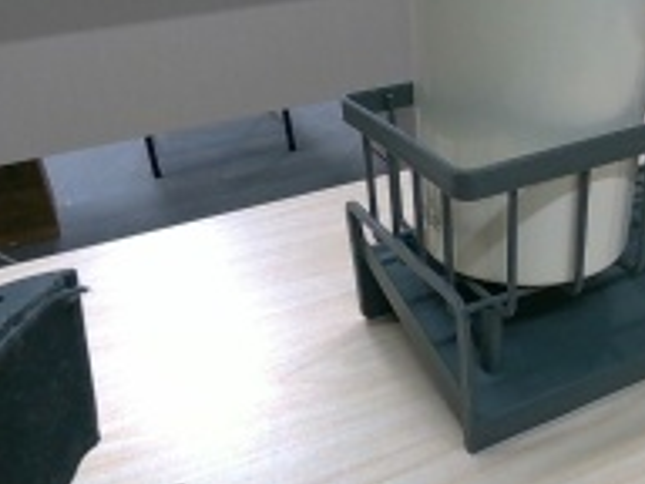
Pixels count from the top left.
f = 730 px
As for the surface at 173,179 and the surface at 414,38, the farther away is the surface at 173,179.
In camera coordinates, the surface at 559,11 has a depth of 19.7 cm.
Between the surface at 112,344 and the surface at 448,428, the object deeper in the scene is the surface at 112,344.
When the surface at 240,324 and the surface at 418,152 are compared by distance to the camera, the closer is the surface at 418,152.
